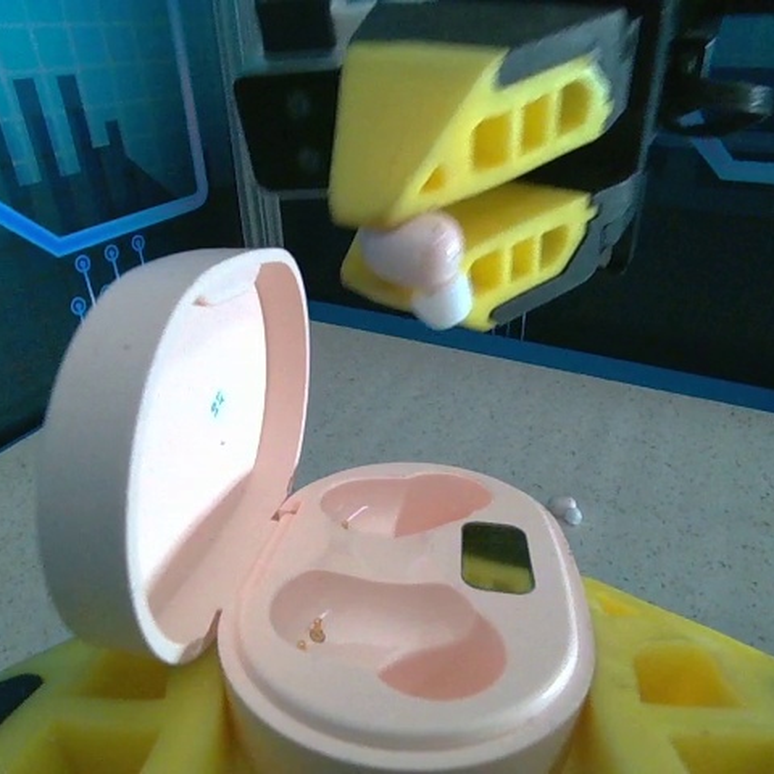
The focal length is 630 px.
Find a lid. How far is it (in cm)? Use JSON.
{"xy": [129, 508], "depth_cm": 5.5}
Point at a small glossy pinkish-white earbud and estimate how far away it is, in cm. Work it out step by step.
Position in the image: (420, 253)
Endpoints: (407, 223), (433, 327)
Span in pixels = √((433 − 407)² + (327 − 223)²) = 107 px
Real span ≈ 2.2 cm
Distance from the camera = focal length × real span ÷ span in pixels = 630 × 2.2 ÷ 107 = 13.0 cm
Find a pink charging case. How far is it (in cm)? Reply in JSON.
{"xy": [370, 660], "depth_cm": 7.0}
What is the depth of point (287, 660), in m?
0.064
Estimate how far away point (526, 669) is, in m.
0.063
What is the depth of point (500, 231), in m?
0.138
